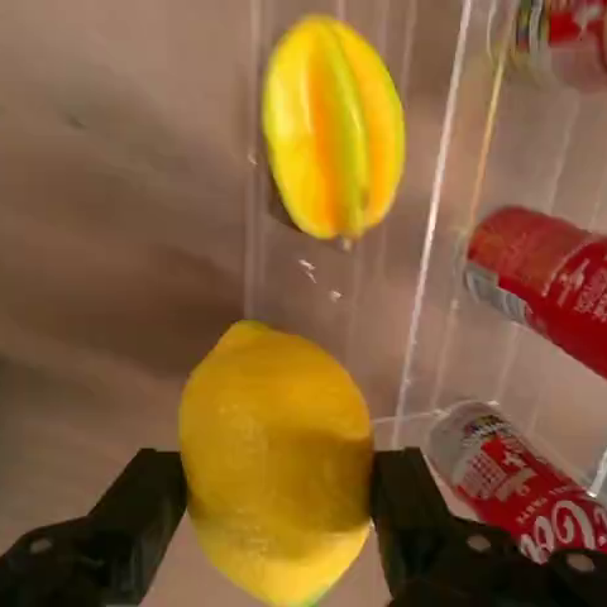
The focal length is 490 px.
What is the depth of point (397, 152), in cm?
24.6
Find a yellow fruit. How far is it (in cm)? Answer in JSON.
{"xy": [331, 106], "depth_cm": 21.6}
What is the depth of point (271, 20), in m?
0.25
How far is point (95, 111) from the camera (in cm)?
23.8
